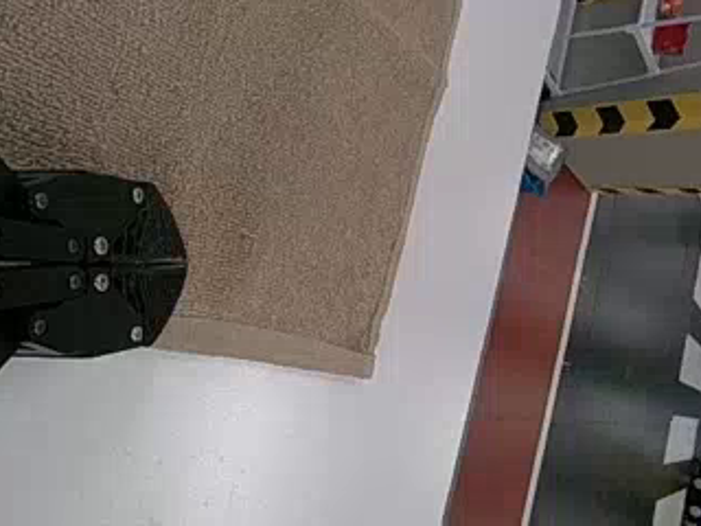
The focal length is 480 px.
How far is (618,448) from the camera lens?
3.91m

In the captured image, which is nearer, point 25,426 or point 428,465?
point 25,426

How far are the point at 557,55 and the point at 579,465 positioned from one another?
8.676 feet

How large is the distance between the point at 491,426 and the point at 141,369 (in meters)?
2.26

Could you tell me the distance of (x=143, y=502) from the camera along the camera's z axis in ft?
0.68

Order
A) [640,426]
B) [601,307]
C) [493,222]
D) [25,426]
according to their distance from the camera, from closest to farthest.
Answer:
[25,426]
[493,222]
[601,307]
[640,426]

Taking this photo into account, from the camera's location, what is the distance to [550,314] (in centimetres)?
257.5

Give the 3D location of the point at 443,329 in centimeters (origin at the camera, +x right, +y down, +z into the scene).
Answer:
(7.1, 5.1, 36.4)

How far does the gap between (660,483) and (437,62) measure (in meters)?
6.57

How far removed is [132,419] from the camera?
202 millimetres

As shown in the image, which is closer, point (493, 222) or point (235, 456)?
point (235, 456)

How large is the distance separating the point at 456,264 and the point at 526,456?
8.436 ft

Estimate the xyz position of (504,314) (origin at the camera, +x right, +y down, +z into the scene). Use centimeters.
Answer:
(70.3, 23.4, 217.7)

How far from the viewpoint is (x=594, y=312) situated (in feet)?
10.15

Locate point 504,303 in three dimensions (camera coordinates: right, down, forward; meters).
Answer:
(0.700, 0.183, 2.166)

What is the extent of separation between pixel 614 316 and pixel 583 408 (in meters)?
0.73

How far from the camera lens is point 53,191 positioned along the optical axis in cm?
15.4

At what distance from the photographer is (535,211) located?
2300mm

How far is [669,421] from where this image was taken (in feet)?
17.38

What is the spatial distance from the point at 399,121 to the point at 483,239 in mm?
135

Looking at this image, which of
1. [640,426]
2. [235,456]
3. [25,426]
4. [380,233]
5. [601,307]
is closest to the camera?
[25,426]

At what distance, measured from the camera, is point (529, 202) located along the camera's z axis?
224.1 centimetres

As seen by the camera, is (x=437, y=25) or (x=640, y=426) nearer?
(x=437, y=25)
